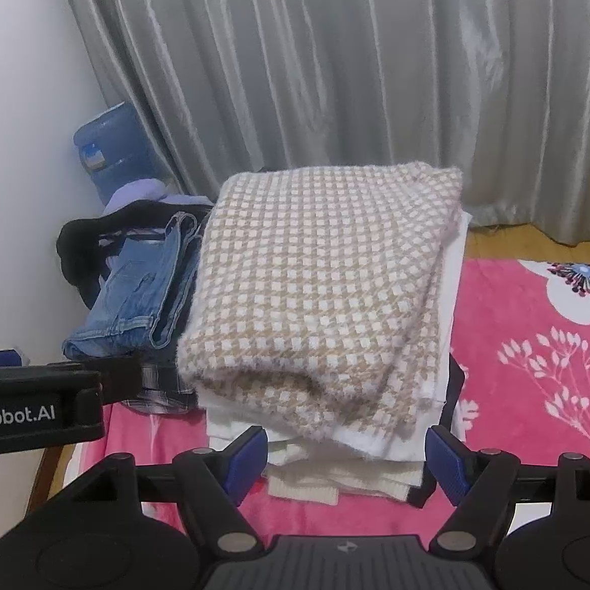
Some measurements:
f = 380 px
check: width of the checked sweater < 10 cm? no
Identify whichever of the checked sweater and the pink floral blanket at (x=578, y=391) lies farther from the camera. the pink floral blanket
